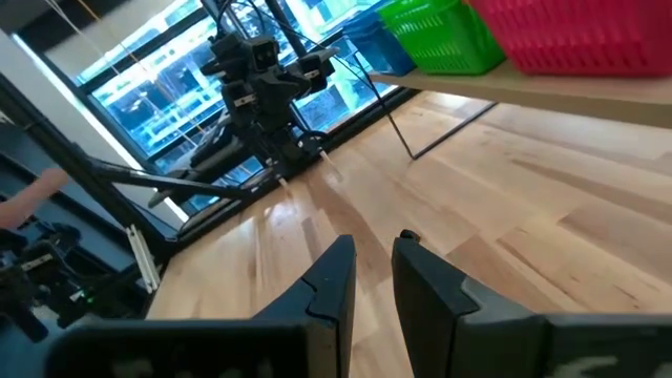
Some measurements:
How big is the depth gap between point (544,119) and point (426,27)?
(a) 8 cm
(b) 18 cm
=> b
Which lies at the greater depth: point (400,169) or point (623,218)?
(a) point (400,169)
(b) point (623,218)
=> a
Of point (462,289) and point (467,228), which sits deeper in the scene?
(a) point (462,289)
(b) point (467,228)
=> b
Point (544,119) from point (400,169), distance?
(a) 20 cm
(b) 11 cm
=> a
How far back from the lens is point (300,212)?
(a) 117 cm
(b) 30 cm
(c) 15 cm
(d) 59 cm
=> d
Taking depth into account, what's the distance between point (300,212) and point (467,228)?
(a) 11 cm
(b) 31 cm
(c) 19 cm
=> b
